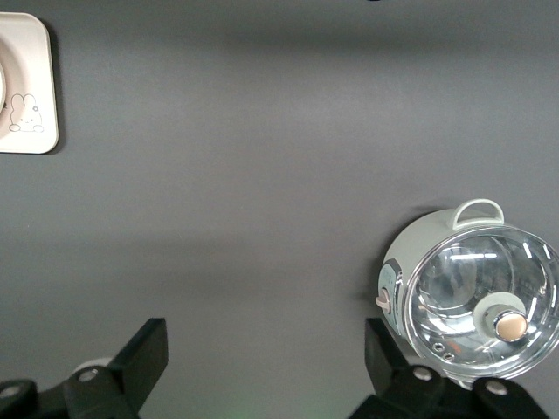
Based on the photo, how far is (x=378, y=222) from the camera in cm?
60.0

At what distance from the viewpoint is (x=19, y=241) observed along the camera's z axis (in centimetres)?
61.8

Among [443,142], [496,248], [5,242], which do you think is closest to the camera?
[496,248]

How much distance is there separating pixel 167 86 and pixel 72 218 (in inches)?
11.56

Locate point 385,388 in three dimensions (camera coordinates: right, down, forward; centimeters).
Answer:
(3.6, 6.1, 11.6)

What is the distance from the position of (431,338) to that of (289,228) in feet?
0.93

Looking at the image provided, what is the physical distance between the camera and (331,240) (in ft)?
1.99

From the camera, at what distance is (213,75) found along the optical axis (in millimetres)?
559

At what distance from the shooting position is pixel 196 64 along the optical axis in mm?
556

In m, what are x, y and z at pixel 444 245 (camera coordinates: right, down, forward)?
(0.227, 0.049, 0.471)

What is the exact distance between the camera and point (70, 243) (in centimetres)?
61.7

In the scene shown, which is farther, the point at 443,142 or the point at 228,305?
the point at 228,305

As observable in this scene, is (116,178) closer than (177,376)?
Yes

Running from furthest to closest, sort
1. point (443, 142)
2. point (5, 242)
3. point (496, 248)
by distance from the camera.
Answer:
point (5, 242) > point (443, 142) > point (496, 248)

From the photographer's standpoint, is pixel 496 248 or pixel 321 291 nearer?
pixel 496 248

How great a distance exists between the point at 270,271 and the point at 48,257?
413mm

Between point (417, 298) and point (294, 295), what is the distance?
0.715ft

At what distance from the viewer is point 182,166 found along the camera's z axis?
0.59 metres

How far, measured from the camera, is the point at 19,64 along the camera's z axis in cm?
56.0

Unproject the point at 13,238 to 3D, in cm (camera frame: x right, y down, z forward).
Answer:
(-49.4, 5.2, 61.7)

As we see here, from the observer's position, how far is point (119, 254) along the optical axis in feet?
2.03

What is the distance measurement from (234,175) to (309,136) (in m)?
0.15

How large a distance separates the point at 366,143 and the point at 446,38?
0.21 metres
